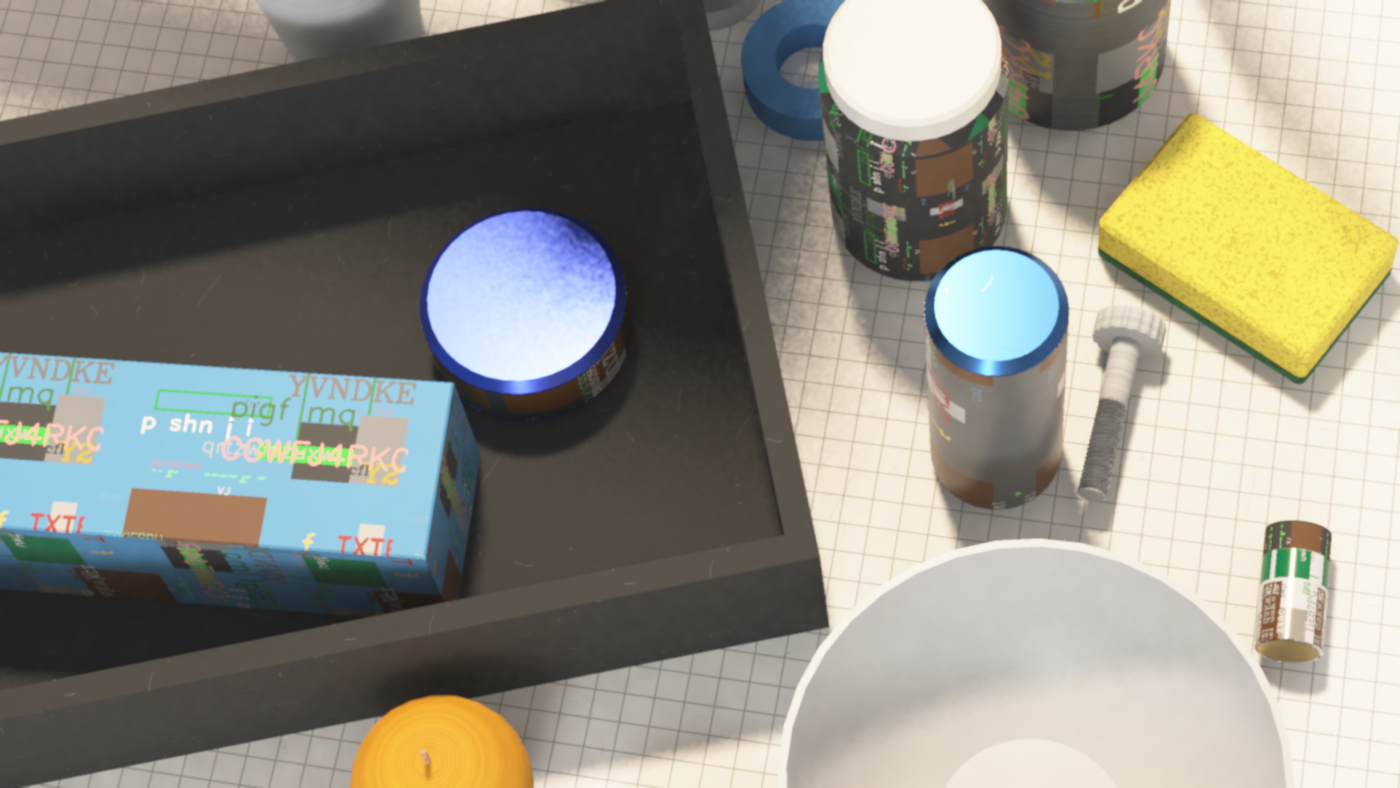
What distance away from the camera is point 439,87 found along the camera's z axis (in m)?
1.27

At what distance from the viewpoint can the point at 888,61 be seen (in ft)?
3.81

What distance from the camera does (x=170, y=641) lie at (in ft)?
4.02

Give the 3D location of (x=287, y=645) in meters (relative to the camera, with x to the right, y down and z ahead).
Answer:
(-0.155, 0.094, 1.143)

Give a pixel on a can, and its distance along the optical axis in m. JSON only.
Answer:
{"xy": [996, 375], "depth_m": 1.105}

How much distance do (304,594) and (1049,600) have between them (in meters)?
0.29

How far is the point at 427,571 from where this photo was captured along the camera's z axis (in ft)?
3.83

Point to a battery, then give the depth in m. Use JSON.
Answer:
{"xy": [1293, 591], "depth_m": 1.170}

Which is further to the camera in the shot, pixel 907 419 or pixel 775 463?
pixel 907 419

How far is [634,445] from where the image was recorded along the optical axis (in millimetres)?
1245

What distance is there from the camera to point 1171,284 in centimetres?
123.9

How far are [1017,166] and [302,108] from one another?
0.30 meters

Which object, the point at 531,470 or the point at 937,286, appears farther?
the point at 531,470

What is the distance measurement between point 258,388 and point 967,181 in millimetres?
289

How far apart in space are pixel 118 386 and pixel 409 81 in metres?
0.18

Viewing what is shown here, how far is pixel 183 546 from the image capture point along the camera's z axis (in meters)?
1.17

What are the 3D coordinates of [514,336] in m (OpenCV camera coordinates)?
(-0.075, -0.023, 1.232)

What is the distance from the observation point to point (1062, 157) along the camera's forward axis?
1.29 meters
